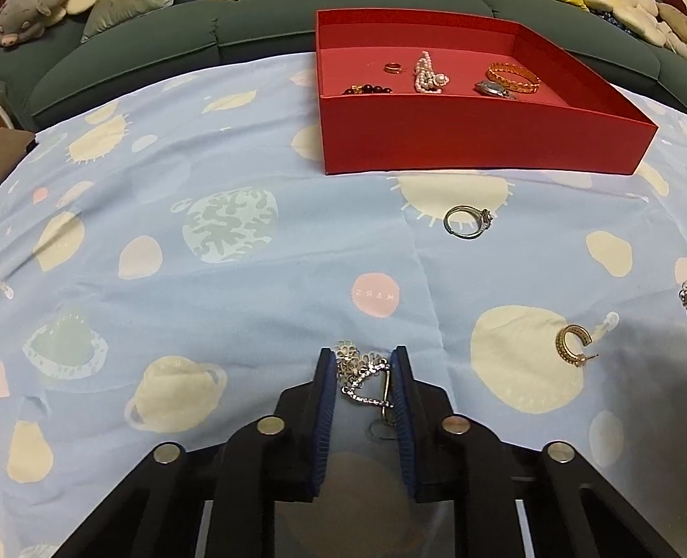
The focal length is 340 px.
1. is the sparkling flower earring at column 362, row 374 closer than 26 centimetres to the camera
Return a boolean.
true
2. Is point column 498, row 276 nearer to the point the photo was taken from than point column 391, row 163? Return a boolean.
true
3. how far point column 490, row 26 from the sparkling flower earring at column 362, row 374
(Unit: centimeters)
39.7 centimetres
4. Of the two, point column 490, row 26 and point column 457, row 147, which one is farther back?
point column 490, row 26
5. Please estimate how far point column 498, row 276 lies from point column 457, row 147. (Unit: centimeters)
7.8 centimetres
